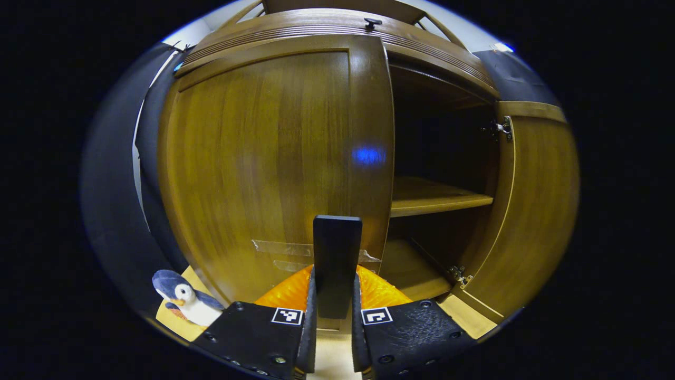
Depth-wise, the spot at pixel 231,121 or the shelf at pixel 437,200: which comes first? Answer in a sentence. -> Looking at the spot at pixel 231,121 and the shelf at pixel 437,200, what sits nearer the lens is the spot at pixel 231,121.
Now find how far the shelf at pixel 437,200 is from the black upright handle at pixel 337,248. Answer in a sentence. -> As the crow flies, the black upright handle at pixel 337,248 to the shelf at pixel 437,200 is 6.6 inches.
Could you estimate how far the spot at pixel 294,132 is from the camera? Answer in a sentence. -> The distance between the camera and the spot at pixel 294,132 comes out to 4.9 inches.
Which is farther away in this picture, the black upright handle at pixel 337,248 or the spot at pixel 349,184? Answer in a sentence. -> Out of the black upright handle at pixel 337,248 and the spot at pixel 349,184, the one further from the camera is the spot at pixel 349,184.
What's the straight distance from the spot at pixel 311,306 over to the spot at pixel 231,121? Answer in a sentence. -> The distance from the spot at pixel 311,306 to the spot at pixel 231,121 is 6.8 inches.
closer one? the spot at pixel 283,220 / the spot at pixel 322,274
Answer in a sentence. -> Looking at the spot at pixel 283,220 and the spot at pixel 322,274, the camera sits closer to the spot at pixel 322,274.
Taking depth into account, what's the distance between the spot at pixel 291,163 and the spot at pixel 349,184? Answer in a sentence. -> The 3D distance between the spot at pixel 291,163 and the spot at pixel 349,184 comes to 2.0 inches.
How far is the spot at pixel 322,274 to the spot at pixel 283,220? Answer in a sentence. -> The straight-line distance between the spot at pixel 322,274 and the spot at pixel 283,220 is 2.6 inches.
